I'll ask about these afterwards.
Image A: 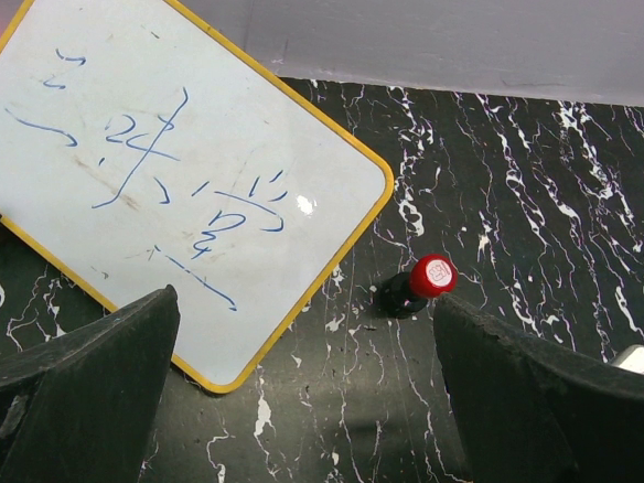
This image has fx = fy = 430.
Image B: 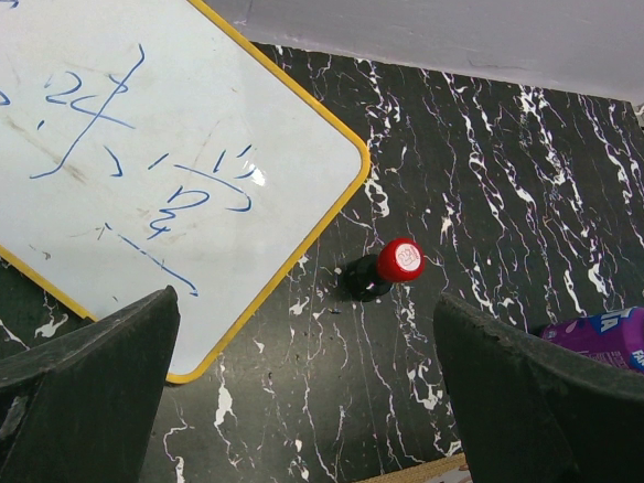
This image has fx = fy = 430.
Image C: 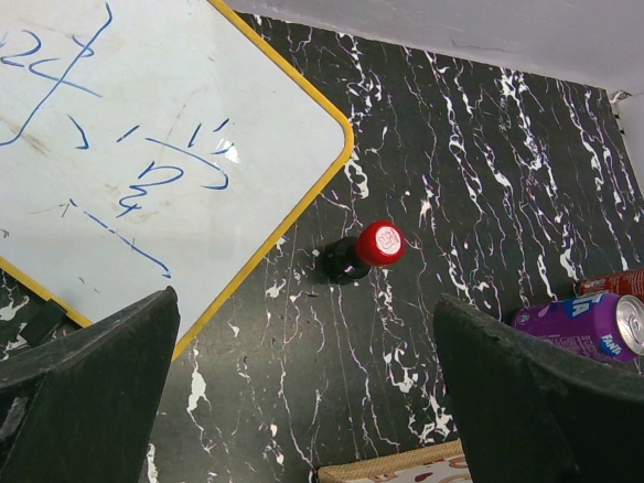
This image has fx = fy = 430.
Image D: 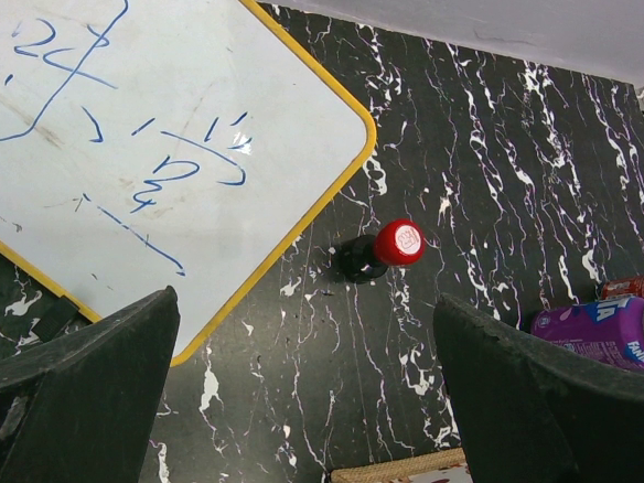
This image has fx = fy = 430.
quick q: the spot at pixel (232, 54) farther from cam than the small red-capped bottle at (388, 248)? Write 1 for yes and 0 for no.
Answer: 0
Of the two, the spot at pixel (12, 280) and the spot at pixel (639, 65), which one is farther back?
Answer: The spot at pixel (639, 65)
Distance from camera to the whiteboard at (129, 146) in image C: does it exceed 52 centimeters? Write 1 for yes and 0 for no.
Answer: 0
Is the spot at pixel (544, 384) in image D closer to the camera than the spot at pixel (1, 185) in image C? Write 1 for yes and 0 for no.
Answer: 1
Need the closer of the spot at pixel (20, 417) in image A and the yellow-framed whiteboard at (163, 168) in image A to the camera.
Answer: The spot at pixel (20, 417) in image A
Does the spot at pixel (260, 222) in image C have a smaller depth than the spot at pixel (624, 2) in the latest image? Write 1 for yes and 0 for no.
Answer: 1
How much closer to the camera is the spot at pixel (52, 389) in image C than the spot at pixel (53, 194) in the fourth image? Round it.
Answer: 17 centimeters
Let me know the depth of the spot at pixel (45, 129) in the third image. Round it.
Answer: About 25 centimeters
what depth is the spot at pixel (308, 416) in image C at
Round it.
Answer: About 35 centimeters
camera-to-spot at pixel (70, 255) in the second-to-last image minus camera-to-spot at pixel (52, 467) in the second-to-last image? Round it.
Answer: About 19 centimeters
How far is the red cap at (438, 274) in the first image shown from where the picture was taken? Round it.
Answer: About 35 centimeters
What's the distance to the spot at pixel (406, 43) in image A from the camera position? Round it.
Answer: About 49 centimeters
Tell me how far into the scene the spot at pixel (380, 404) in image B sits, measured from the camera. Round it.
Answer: About 38 centimeters
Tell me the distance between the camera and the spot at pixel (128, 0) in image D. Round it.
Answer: About 24 centimeters
